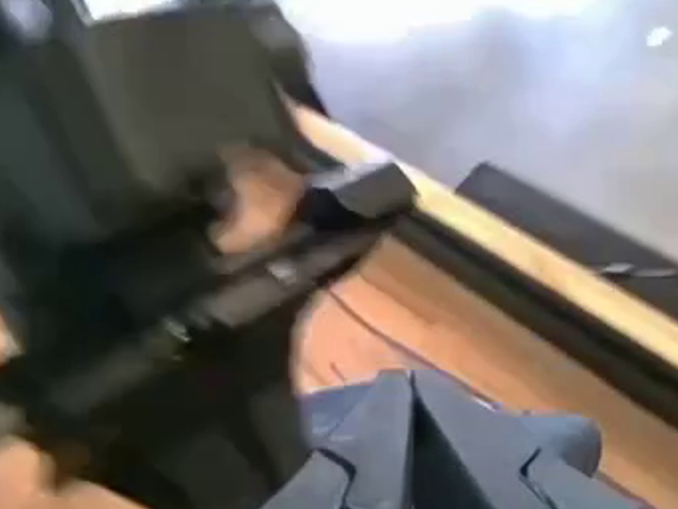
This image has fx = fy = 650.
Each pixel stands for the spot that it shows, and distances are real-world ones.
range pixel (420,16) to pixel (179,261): 1865 millimetres
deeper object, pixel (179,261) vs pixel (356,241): pixel (356,241)
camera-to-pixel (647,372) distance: 282 millimetres
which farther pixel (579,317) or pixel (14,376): pixel (579,317)
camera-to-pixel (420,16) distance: 1873 millimetres
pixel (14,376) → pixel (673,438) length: 263 millimetres
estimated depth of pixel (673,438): 275 millimetres
